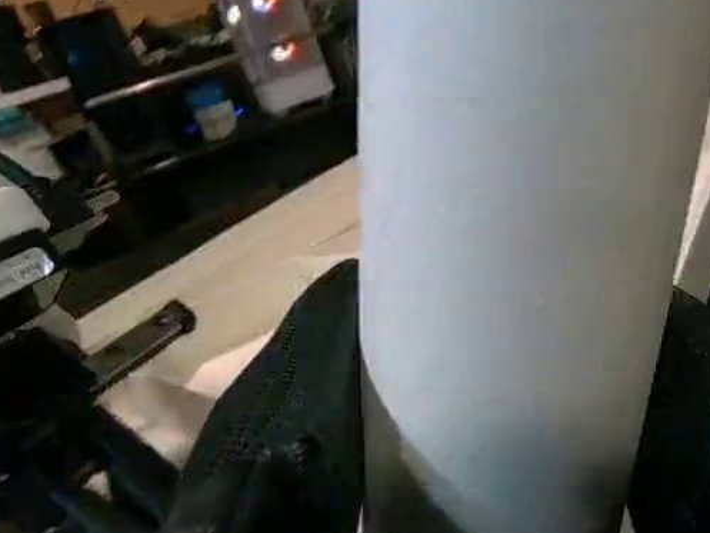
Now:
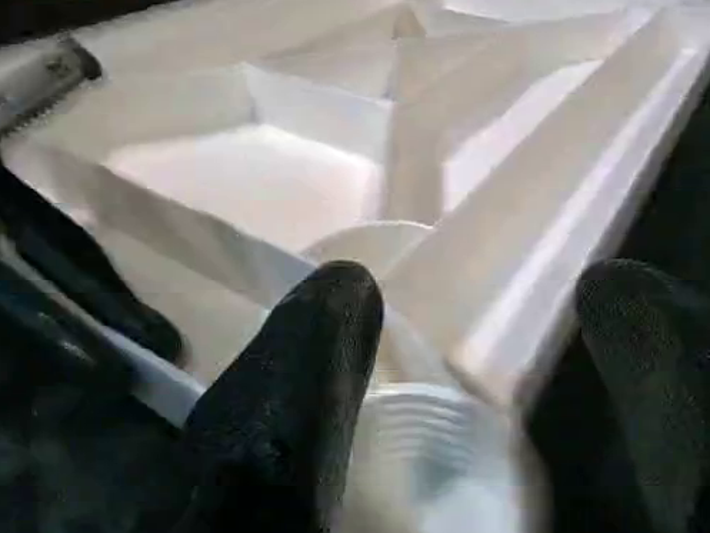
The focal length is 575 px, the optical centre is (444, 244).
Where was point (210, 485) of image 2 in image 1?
on the gripper
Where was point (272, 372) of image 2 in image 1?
on the gripper
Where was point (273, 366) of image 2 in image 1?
on the gripper
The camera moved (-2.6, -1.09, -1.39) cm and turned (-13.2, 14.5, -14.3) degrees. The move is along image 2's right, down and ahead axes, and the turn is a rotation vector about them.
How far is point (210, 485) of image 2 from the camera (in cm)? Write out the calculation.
In image 1: it moves with the camera, so can't triangulate
Depth ≈ 6.0 cm
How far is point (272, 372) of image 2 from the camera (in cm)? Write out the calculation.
In image 1: it moves with the camera, so can't triangulate
Depth ≈ 7.4 cm
